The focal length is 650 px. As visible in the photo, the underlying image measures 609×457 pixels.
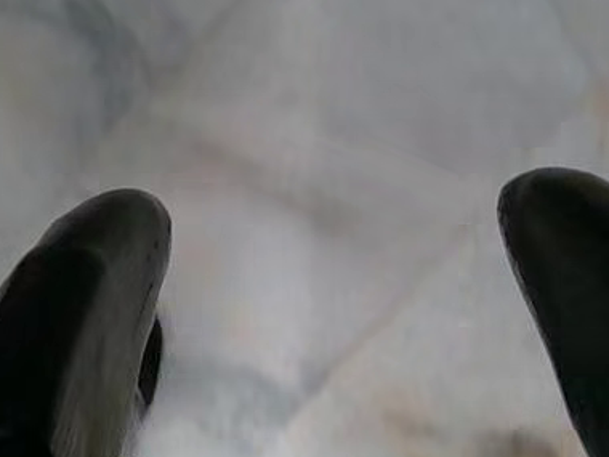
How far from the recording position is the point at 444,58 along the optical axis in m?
0.617

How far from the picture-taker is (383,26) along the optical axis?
608 millimetres

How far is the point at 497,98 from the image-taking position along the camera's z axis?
2.049ft

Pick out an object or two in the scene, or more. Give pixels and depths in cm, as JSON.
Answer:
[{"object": "marble floor", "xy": [380, 103], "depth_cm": 61.5}]

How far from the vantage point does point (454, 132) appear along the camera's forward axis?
2.044 ft

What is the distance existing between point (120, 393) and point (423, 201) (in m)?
0.564

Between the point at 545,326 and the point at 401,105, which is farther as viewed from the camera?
the point at 401,105

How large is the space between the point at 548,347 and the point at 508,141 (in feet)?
1.865

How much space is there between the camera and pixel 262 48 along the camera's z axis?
599 millimetres

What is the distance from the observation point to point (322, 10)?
1.972 ft

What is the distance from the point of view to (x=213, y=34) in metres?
0.593

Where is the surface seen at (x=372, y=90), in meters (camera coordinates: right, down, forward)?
(0.064, -0.131, 0.613)

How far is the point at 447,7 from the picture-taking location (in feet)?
2.010

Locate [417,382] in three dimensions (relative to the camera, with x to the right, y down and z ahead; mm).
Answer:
(109, 149, 655)

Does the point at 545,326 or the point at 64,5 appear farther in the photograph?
the point at 64,5

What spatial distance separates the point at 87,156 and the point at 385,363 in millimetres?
348

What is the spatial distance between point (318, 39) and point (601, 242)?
0.553 m
